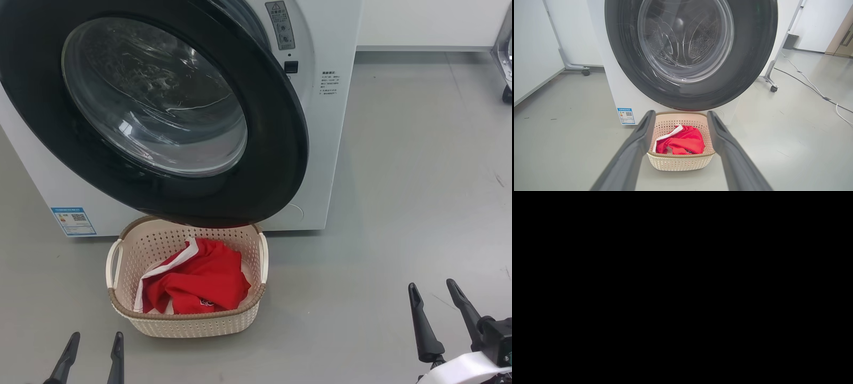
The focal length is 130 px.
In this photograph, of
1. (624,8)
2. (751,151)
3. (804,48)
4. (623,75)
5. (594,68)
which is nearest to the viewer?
(624,8)

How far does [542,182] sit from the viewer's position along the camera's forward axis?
15.35 inches

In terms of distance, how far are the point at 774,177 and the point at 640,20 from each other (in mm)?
890

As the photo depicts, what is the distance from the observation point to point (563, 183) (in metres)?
0.406

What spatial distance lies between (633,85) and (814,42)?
4245 mm

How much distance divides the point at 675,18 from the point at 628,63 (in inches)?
8.95

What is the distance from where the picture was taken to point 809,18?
2.605 metres

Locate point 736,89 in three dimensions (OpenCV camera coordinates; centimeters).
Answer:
(16.6, -4.2, 41.1)

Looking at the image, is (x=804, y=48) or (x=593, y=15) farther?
(x=804, y=48)

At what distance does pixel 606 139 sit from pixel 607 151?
60mm

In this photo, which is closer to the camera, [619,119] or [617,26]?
[617,26]

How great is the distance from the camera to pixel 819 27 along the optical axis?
2707 mm

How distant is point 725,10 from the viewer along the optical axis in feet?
1.315

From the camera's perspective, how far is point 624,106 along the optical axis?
2.008 feet

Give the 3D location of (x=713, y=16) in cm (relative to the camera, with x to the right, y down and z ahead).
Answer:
(9.6, -28.6, 42.4)

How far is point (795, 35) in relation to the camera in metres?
2.790

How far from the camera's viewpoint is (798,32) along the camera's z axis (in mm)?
2756

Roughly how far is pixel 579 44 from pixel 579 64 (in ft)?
0.578

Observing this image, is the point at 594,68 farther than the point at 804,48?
No

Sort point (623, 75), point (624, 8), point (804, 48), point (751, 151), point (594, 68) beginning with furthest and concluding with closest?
point (804, 48) > point (594, 68) > point (751, 151) > point (623, 75) > point (624, 8)

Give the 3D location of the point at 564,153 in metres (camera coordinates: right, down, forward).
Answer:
(-0.465, 0.196, 0.482)

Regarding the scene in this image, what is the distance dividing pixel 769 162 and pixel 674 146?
0.538 m

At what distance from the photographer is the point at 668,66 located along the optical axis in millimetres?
533
